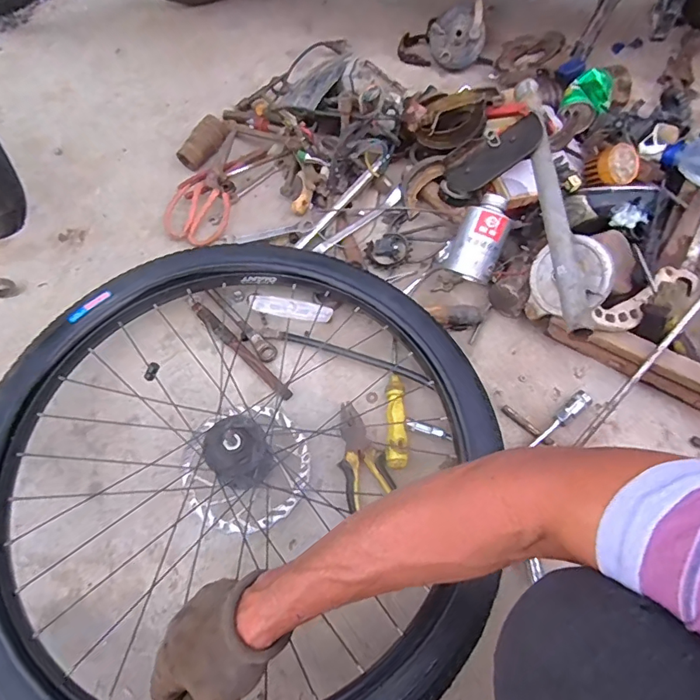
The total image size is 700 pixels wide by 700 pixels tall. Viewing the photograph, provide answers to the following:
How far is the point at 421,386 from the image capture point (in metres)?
0.610

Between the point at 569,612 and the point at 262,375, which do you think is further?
the point at 262,375

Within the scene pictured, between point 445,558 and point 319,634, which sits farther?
point 319,634

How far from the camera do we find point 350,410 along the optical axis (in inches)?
23.55

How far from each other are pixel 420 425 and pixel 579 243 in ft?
0.961

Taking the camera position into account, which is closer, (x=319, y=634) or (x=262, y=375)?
(x=319, y=634)

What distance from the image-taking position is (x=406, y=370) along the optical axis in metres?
0.610

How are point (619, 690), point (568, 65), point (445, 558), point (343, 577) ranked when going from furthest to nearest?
1. point (568, 65)
2. point (343, 577)
3. point (445, 558)
4. point (619, 690)

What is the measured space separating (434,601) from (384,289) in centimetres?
36.5

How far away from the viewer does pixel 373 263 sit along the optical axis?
27.12 inches

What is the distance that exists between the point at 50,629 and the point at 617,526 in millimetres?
612

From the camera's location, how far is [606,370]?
24.42 inches

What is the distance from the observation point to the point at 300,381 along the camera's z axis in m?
0.632

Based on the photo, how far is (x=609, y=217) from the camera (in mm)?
617

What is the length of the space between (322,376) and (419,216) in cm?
30.1

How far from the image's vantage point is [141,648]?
1.746 feet

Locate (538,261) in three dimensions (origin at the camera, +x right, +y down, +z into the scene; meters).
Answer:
(0.245, -0.115, 0.606)

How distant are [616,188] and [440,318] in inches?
11.34

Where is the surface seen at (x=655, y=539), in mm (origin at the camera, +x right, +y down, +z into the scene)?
(138, 86, 212)

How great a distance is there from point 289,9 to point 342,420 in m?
0.891

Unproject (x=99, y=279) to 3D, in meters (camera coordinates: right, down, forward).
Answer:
(-0.379, -0.107, 0.706)

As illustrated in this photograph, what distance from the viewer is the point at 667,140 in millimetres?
685

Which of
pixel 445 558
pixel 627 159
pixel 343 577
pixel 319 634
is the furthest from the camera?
pixel 627 159
